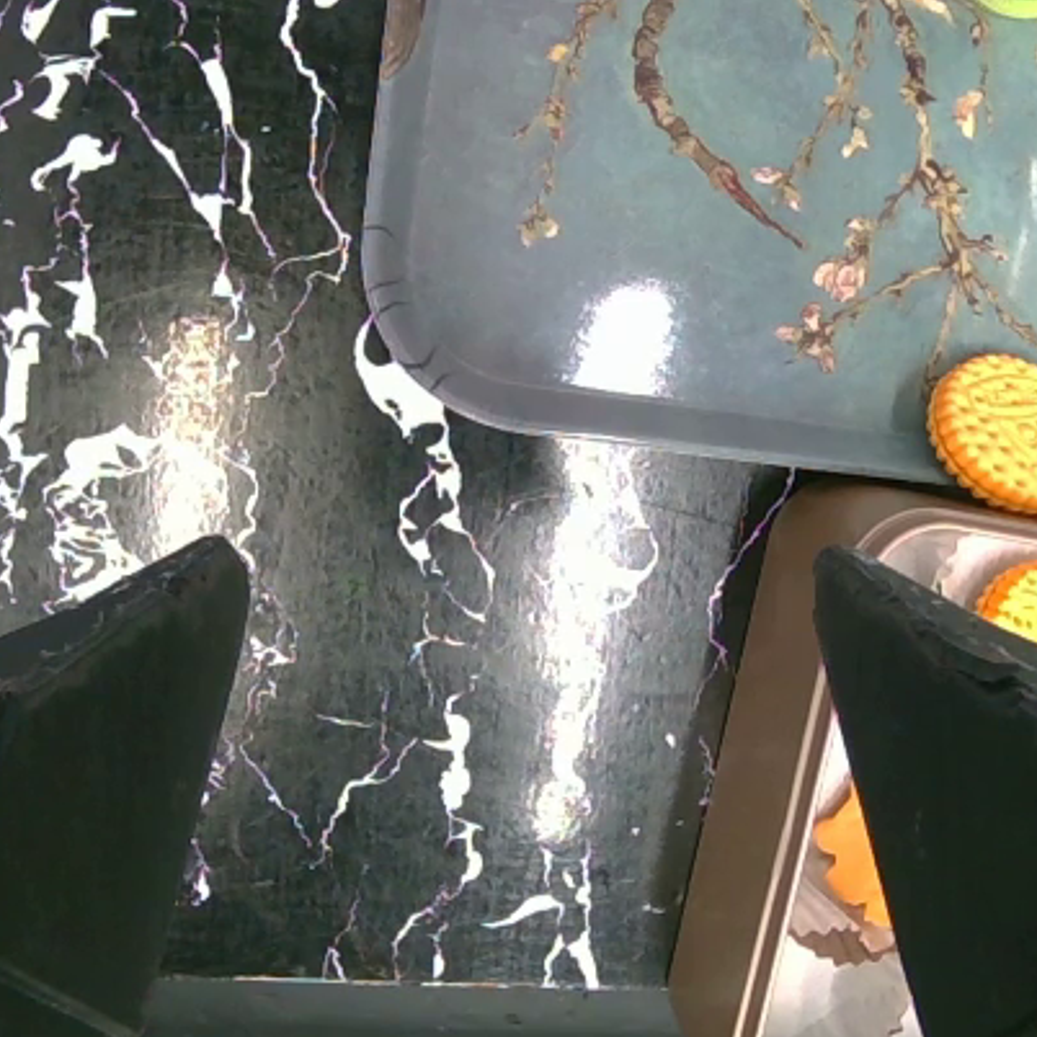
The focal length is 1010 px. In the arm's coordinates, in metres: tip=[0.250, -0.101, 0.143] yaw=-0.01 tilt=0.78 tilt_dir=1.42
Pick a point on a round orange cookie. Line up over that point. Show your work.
Round orange cookie: pixel (1012, 432)
Spot straight below the gripper: (473, 456)
Offset right in the picture ≈ 0.143 m
Offset up in the picture ≈ 0.009 m
Picture right, in the arm's axes = (cos(yaw), sin(yaw)) = (cos(-0.01), sin(-0.01)) = (1.000, -0.010)
Picture up, in the arm's axes = (-sin(yaw), cos(yaw)) = (0.010, 1.000)
Move = offset right × picture right + offset up × picture up = 0.143 × (1.000, -0.010) + 0.009 × (0.010, 1.000) = (0.143, 0.008) m
Goal = tip + move = (0.250, -0.101) + (0.143, 0.008) = (0.393, -0.093) m
Length of the move = √(0.143² + 0.008²) = 0.143 m
Already lined up (within 0.02 m)? 0.143 ≥ 0.02, so no
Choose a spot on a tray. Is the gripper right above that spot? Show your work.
Tray: pixel (718, 174)
Spot straight below the gripper: (473, 456)
Offset right in the picture ≈ 0.065 m
Offset up in the picture ≈ 0.079 m
Picture right, in the arm's axes = (cos(yaw), sin(yaw)) = (cos(-0.01), sin(-0.01)) = (1.000, -0.010)
Picture up, in the arm's axes = (-sin(yaw), cos(yaw)) = (0.010, 1.000)
Move = offset right × picture right + offset up × picture up = 0.065 × (1.000, -0.010) + 0.079 × (0.010, 1.000) = (0.066, 0.078) m
Goal = tip + move = (0.250, -0.101) + (0.066, 0.078) = (0.316, -0.023) m
Length of the move = √(0.066² + 0.078²) = 0.102 m
Lined up (within 0.02 m)? 0.102 ≥ 0.02, so no
